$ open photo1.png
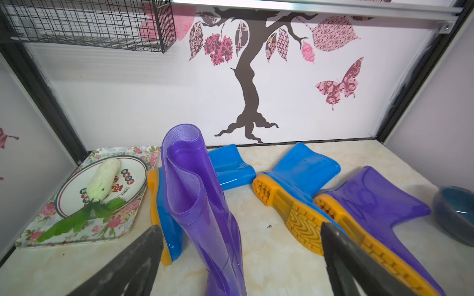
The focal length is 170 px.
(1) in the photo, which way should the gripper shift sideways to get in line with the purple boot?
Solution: right
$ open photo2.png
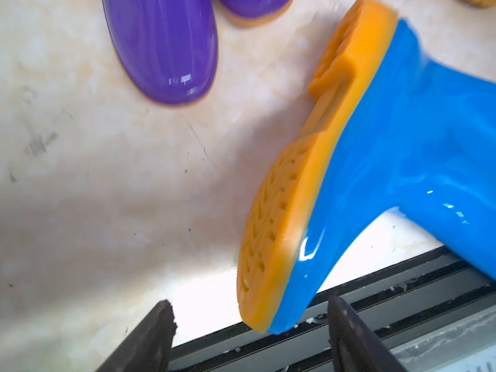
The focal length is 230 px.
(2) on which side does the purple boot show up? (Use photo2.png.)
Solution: left
